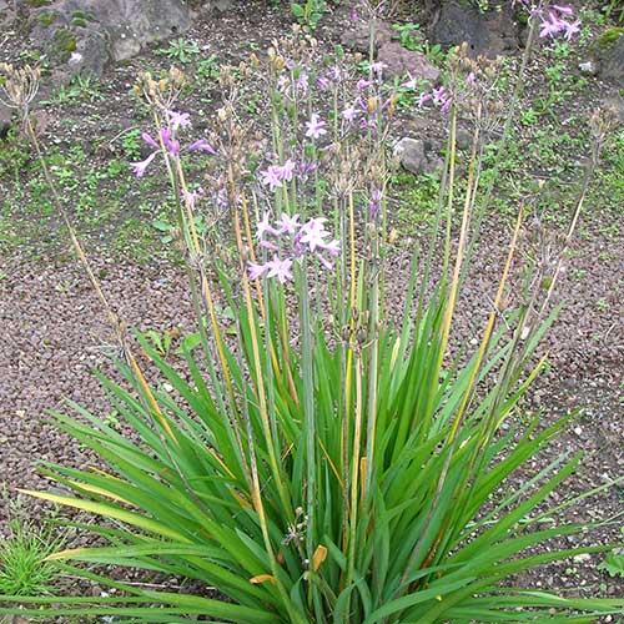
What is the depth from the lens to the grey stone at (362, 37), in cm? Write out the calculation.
Opposite edges: (343, 45), (389, 24)
Real size across the view ≈ 33.4 cm
Size in pixels = √((389 - 343)² + (45 - 24)²) = 51 px
Focal length ≈ 800 px
Distance from the camera = focal length · real size / size in pixels = 800 · 33.4 / 51 = 523.9 cm
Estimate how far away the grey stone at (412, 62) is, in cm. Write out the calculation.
Opposite edges: (377, 59), (437, 67)
Real size across the view ≈ 38.3 cm
Size in pixels = √((437 - 377)² + (67 - 59)²) = 61 px
Distance from the camera = focal length · real size / size in pixels = 800 · 38.3 / 61 = 502.3 cm
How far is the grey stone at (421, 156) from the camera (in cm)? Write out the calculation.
Opposite edges: (397, 158), (442, 158)
Real size across the view ≈ 24.6 cm
Size in pixels = 442 - 397 = 45 px
Distance from the camera = focal length · real size / size in pixels = 800 · 24.6 / 45 = 437.3 cm
